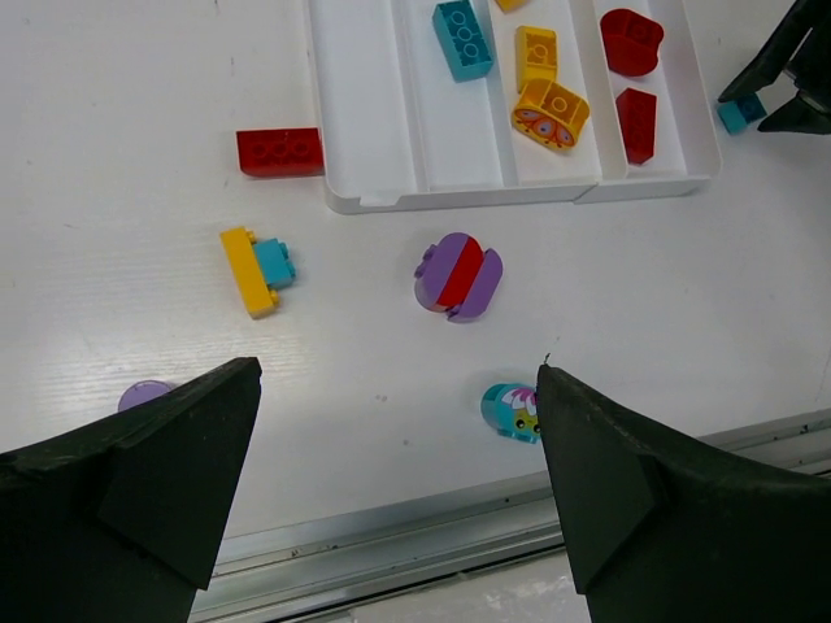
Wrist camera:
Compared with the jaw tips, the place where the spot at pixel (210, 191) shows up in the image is higher.
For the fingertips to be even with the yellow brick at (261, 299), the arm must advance 6.3 inches.
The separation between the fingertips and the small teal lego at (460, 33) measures 16.0 inches.
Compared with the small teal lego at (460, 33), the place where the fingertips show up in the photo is lower.
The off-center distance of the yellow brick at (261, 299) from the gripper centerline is 4.2 inches left.
